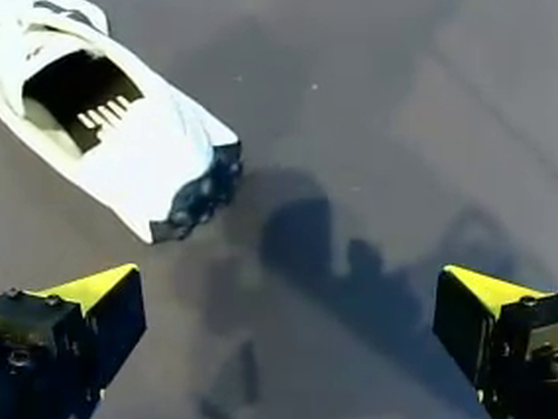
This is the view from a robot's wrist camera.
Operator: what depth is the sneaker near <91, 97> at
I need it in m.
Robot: Relative to the camera, the sneaker near <91, 97> sits at a depth of 0.241 metres.
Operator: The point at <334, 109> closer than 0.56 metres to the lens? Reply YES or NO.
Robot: YES.
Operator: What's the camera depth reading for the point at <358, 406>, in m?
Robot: The point at <358, 406> has a depth from the camera of 0.259 metres.
